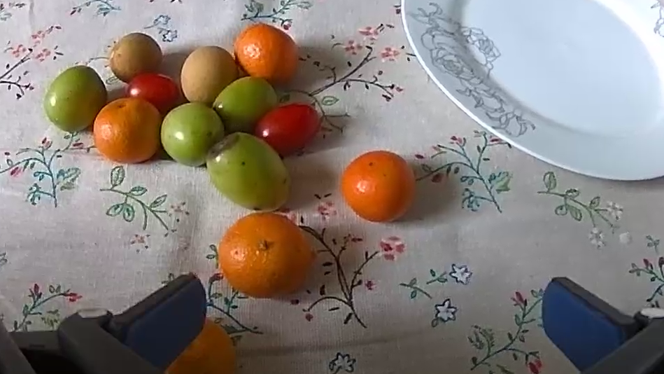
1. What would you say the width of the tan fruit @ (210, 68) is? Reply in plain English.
2.9 centimeters or so.
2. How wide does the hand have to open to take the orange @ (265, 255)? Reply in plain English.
It measures about 3.6 centimeters.
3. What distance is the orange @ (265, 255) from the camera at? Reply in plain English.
It's about 18.3 centimeters away.
